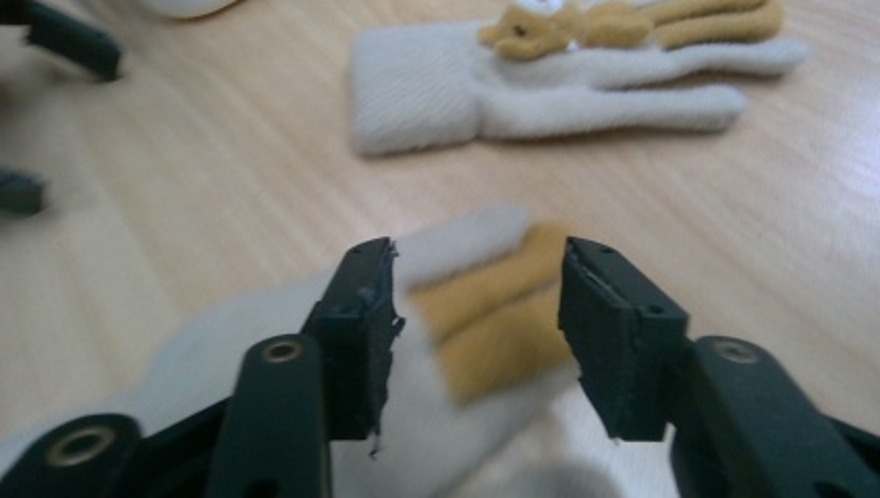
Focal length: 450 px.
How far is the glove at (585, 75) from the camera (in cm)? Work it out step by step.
Real size: about 20.3 cm
Opposite edges: (352, 93), (802, 60)
Size in pixels = sqrt((802 - 352)^2 + (93 - 60)^2) = 451 px
Distance from the camera = focal length * real size / size in pixels = 450 * 20.3 / 451 = 20.3 cm
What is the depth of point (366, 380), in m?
0.074
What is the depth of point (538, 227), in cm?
17.0
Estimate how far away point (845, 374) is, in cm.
13.4
